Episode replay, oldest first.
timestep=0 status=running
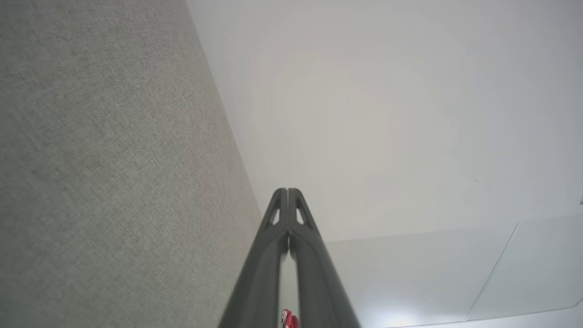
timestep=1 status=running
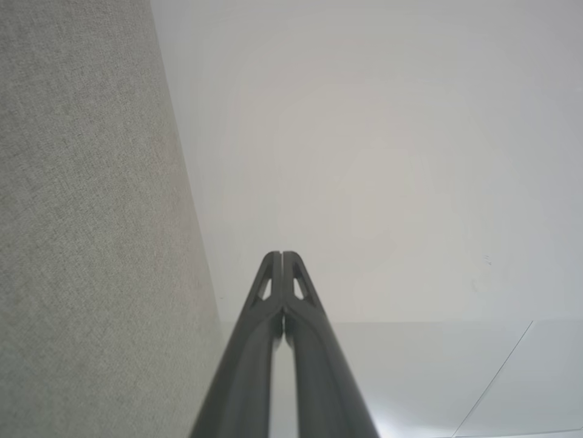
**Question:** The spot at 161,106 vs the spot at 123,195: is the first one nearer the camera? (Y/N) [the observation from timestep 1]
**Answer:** N.

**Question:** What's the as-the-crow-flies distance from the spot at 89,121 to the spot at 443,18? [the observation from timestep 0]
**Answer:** Approximately 0.563 m.

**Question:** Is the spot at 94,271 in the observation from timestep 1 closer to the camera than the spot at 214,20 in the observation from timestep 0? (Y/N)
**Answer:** Y.

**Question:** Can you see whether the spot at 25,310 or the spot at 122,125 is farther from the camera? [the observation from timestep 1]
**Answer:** The spot at 122,125.

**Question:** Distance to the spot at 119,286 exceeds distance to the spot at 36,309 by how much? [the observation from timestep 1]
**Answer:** Approximately 0.071 m.

